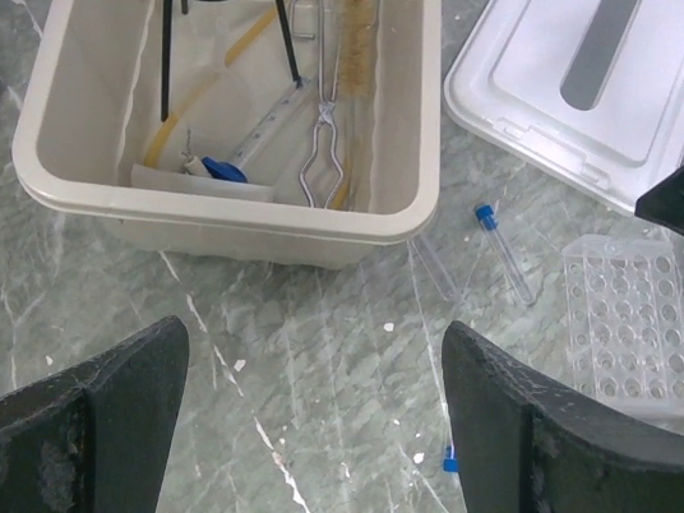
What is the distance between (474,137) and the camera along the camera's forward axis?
0.474 m

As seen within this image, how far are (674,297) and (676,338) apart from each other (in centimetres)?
3.4

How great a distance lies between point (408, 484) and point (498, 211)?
22.5cm

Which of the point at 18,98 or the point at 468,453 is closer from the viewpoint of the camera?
the point at 468,453

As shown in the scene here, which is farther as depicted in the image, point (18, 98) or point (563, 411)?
point (18, 98)

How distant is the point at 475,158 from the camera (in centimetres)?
46.7

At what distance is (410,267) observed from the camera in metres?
0.429

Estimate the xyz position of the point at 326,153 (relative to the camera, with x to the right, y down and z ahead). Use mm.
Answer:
(-12, -80, 430)

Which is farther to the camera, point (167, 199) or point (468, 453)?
point (167, 199)

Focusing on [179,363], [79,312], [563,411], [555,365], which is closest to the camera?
[563,411]

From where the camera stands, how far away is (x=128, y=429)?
0.106 meters

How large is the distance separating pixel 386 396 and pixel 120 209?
0.228 metres

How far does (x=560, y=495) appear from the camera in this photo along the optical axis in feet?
0.232

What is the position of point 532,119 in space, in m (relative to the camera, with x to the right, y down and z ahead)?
(0.162, -0.116, 0.469)

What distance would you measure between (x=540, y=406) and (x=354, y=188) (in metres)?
0.349

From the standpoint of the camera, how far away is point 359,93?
0.425 metres

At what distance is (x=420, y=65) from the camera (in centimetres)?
32.0

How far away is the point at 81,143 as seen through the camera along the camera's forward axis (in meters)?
0.316

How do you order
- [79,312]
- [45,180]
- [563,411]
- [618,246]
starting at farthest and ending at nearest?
1. [618,246]
2. [79,312]
3. [45,180]
4. [563,411]

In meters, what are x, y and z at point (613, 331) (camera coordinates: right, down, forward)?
(0.215, 0.059, 0.435)

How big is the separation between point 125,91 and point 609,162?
1.273ft

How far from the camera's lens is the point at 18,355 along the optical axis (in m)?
0.369

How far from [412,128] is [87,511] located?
0.274 m
